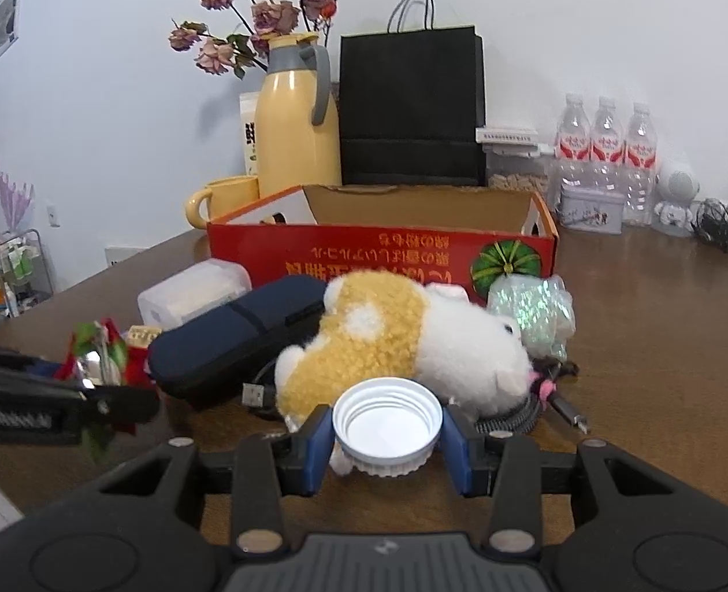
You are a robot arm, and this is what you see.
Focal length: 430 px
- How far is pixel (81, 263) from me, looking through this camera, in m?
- 1.411m
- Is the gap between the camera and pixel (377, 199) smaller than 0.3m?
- no
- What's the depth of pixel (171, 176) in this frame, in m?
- 1.077m
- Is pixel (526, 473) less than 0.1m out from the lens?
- yes
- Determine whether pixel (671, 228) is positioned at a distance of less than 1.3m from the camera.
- yes
